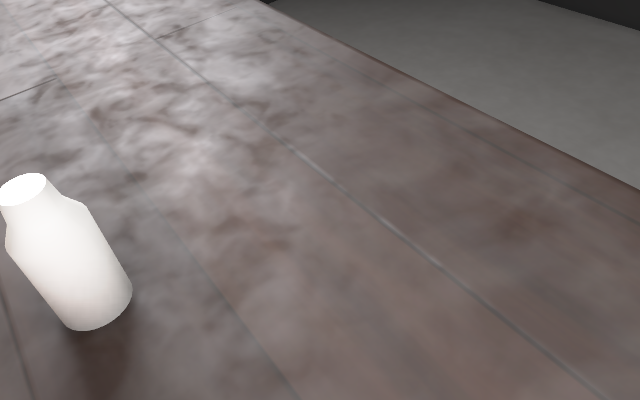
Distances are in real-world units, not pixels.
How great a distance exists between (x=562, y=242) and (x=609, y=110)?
1.59 meters

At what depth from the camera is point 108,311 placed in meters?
0.25

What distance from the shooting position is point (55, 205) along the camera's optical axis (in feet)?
0.71

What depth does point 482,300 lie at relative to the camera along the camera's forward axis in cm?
23.5

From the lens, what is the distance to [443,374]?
0.21 m

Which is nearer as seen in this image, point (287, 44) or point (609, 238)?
point (609, 238)

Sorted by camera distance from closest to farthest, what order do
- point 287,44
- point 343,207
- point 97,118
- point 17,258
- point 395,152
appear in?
point 17,258 < point 343,207 < point 395,152 < point 97,118 < point 287,44

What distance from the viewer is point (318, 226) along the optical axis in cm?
28.2

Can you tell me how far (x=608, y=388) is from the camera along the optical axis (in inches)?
7.87

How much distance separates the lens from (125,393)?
8.81 inches

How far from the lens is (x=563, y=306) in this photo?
0.748 ft

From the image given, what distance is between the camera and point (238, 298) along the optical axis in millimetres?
253

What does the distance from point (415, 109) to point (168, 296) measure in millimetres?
198

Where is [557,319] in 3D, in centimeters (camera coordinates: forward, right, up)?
(22.4, 10.1, -5.1)

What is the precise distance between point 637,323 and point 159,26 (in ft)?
1.51

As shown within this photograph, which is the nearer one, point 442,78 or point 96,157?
point 96,157

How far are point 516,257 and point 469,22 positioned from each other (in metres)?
2.12

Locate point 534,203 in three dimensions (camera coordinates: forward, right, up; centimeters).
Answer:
(27.5, 11.2, -0.2)

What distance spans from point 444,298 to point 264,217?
0.11m

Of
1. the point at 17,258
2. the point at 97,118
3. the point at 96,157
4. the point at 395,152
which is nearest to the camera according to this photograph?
the point at 17,258

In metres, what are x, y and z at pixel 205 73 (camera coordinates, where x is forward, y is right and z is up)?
(0.425, -0.092, 0.102)

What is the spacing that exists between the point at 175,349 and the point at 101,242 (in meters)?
0.06

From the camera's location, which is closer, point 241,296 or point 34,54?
point 241,296
